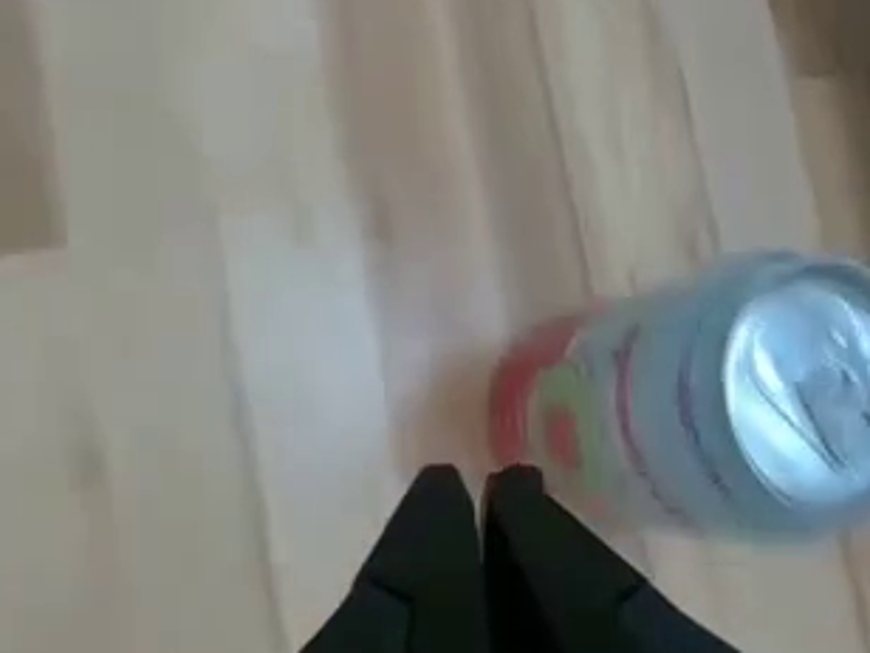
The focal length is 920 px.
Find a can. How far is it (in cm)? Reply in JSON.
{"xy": [727, 405], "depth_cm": 18.3}
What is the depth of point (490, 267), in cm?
29.7
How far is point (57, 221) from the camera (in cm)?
26.4
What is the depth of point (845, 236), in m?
0.335
